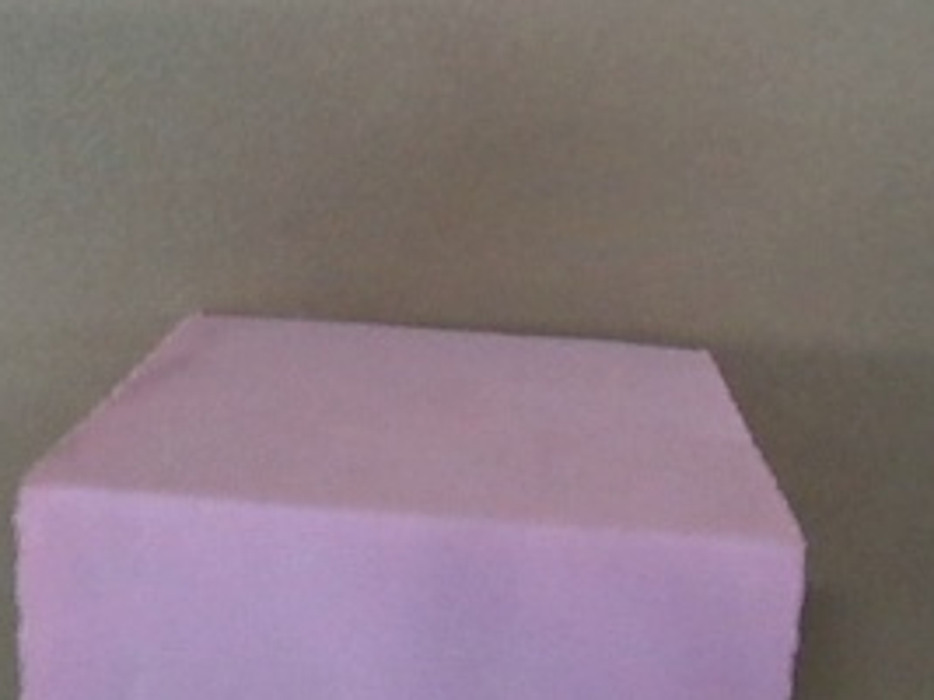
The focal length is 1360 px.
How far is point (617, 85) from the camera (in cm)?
15.1
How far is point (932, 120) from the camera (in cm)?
15.0
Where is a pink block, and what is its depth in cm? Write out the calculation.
Position in the image: (414, 621)
Opposite edges: (26, 684), (788, 684)
Span in pixels = 788 - 26 = 762 px
True span ~ 6.0 cm
Depth = focal length * true span / span in pixels = 1360 * 6.0 / 762 = 10.7 cm
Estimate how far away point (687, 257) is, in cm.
15.6
